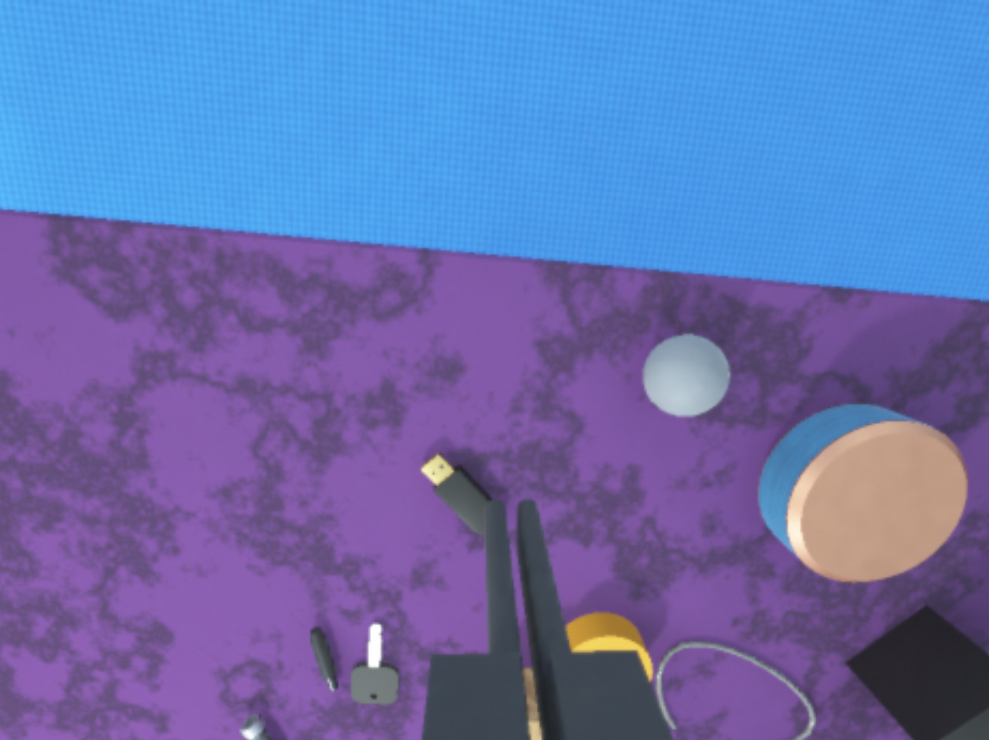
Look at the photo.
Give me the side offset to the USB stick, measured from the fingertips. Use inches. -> left 0.8 in
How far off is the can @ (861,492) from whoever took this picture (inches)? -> 9.3 in
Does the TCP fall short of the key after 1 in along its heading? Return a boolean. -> true
